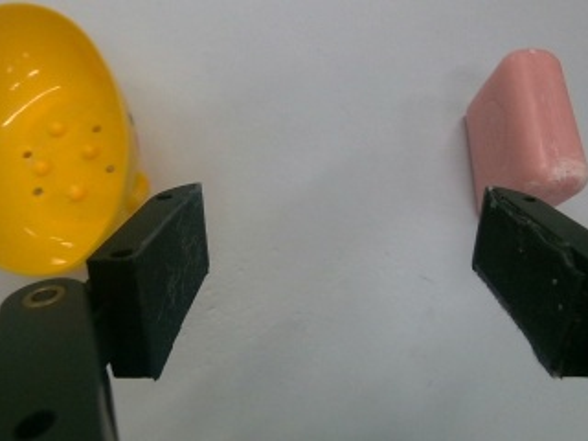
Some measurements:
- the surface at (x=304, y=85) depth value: 23.9 cm.
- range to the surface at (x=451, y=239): 20.6 cm.
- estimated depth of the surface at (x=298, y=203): 21.0 cm.
